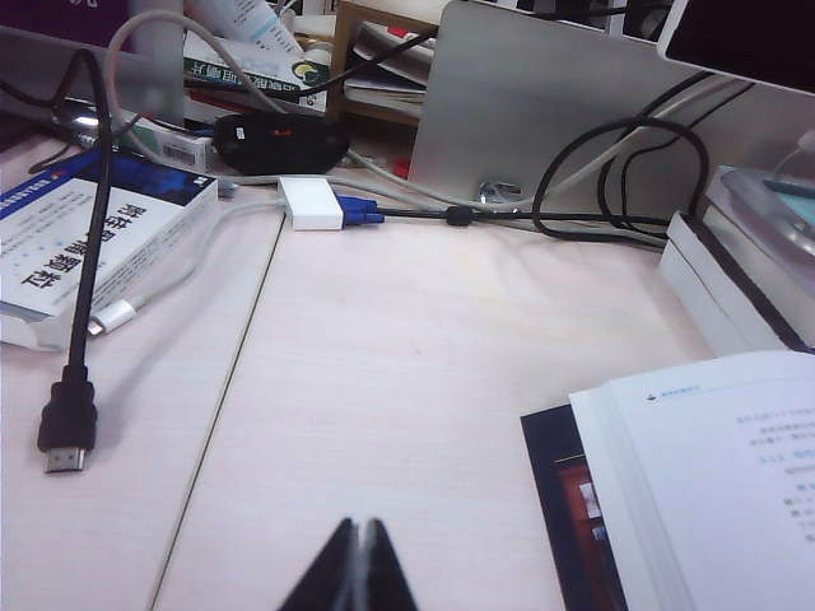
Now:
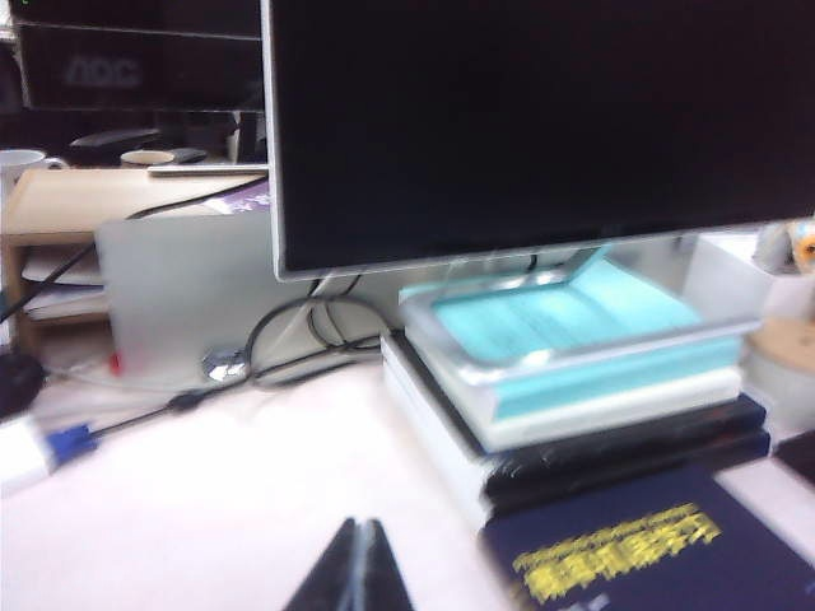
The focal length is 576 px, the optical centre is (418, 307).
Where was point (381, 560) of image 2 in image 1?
on the gripper
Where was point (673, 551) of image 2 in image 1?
out of view
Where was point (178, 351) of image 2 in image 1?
[464, 169]
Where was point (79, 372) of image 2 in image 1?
[371, 163]
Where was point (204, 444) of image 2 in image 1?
[474, 254]
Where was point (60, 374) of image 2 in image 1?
[355, 159]
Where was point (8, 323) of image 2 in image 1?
[325, 95]
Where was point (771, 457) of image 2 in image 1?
out of view
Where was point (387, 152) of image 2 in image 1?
out of view
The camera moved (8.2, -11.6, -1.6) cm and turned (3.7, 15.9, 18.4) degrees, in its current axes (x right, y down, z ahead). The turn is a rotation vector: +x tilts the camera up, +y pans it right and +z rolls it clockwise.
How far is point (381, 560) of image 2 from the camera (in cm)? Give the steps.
In image 1: it moves with the camera, so can't triangulate
Estimated depth ≈ 8.5 cm
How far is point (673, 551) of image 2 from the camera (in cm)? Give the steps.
In image 1: out of view, so can't triangulate
Estimated depth ≈ 38.9 cm
